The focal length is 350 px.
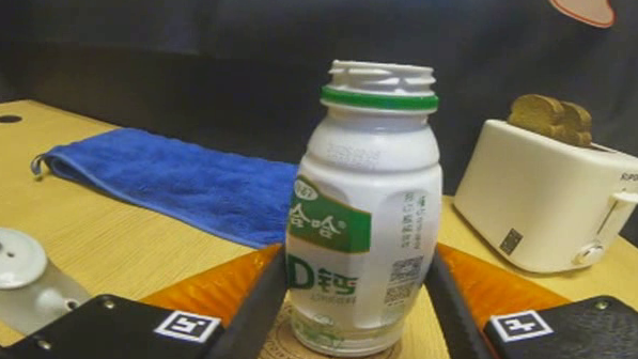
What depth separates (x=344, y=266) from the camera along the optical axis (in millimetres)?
118

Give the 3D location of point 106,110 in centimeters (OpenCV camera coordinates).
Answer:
(-41.8, -14.5, 58.8)

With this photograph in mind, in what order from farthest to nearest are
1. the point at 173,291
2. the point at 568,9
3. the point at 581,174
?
the point at 568,9 > the point at 581,174 > the point at 173,291

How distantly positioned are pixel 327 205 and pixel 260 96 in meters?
0.446

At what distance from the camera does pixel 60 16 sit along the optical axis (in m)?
0.519

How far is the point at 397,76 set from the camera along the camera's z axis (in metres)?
0.103

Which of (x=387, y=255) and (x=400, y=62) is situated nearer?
(x=387, y=255)

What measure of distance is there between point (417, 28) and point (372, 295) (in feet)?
1.430

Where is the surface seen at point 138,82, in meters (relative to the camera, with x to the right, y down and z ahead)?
(-0.328, -0.192, 0.555)

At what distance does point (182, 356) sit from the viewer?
0.067 meters

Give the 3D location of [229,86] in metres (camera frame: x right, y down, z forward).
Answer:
(-0.142, -0.166, 0.524)

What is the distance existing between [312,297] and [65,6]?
0.805 metres

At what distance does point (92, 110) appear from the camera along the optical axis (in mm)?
594

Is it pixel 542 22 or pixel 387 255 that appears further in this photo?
pixel 542 22

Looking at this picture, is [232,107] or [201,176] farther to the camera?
[232,107]

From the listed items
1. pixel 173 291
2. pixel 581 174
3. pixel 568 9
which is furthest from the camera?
pixel 568 9

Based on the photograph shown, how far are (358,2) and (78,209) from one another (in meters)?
0.457

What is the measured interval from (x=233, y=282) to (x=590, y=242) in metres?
0.342

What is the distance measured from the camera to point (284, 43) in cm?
48.0

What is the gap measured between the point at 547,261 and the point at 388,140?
0.291 m

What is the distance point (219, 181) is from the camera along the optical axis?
1.293 feet

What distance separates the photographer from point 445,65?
1.456 feet

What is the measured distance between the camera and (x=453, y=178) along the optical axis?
0.499 meters
